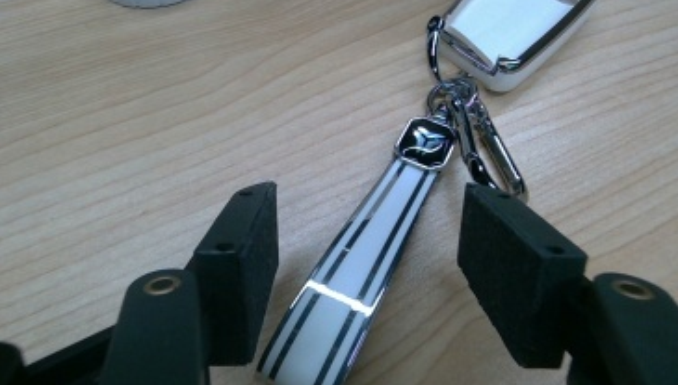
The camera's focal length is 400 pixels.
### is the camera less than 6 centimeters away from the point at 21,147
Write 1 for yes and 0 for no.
0

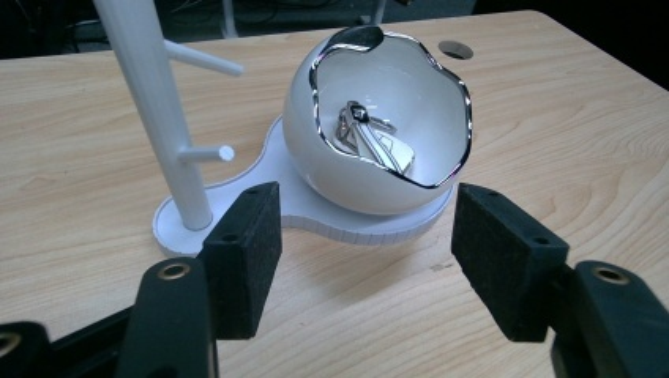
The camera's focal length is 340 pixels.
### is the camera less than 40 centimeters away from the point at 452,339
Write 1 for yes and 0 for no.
1

